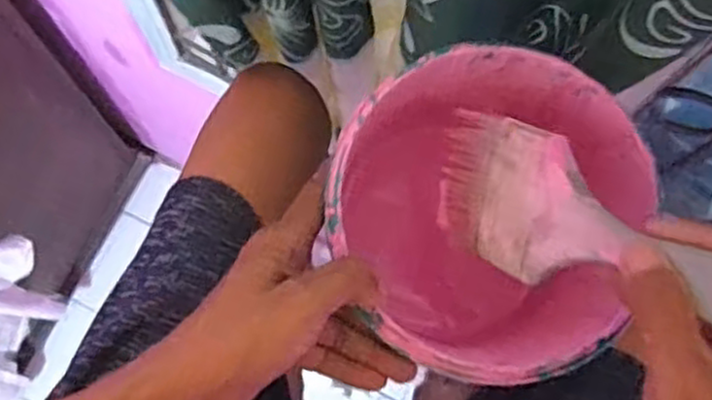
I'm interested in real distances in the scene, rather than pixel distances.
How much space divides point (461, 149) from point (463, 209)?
32 mm

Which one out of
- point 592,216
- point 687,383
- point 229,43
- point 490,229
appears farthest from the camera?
point 229,43

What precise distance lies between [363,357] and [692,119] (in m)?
0.492

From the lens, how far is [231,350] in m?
0.310

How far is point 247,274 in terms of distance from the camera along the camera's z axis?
33.5 cm

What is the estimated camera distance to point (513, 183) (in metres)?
0.368

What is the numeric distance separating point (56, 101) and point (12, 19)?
9.82 inches

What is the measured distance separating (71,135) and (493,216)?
4.830ft

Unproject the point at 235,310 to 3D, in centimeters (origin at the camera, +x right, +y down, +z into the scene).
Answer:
(-5.2, 4.7, 32.2)

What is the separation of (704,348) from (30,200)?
5.265 ft

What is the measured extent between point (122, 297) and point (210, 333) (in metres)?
0.174

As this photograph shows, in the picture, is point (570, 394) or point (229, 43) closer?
point (570, 394)

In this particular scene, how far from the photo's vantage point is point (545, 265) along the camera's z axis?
354 millimetres

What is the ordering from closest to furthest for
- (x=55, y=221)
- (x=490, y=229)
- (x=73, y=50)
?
(x=490, y=229) < (x=73, y=50) < (x=55, y=221)

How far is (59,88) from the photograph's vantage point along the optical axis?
1573 mm

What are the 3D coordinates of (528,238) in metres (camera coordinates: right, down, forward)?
(0.083, 0.018, 0.361)

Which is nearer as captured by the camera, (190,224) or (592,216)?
(592,216)

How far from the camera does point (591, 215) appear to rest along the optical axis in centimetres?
32.9

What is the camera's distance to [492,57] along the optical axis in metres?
0.385

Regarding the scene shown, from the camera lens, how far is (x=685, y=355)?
28.4 cm

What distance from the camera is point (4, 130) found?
1.477 metres

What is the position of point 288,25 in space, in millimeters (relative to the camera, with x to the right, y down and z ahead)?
(-52, -136, 569)

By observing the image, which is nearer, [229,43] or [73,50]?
[229,43]
